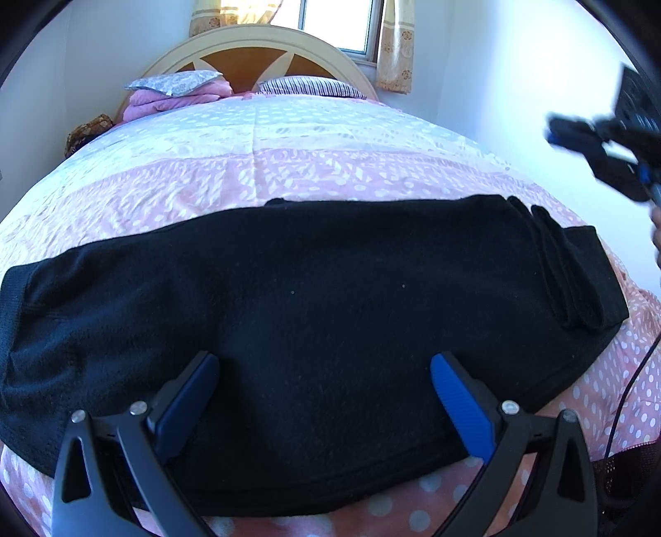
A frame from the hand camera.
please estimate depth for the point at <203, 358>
0.089 m
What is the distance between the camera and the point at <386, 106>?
1.047 m
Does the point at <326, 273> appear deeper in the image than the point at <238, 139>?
No
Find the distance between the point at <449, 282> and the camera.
0.129 m
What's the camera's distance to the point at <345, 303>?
0.114 m
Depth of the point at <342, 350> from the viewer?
0.101 m
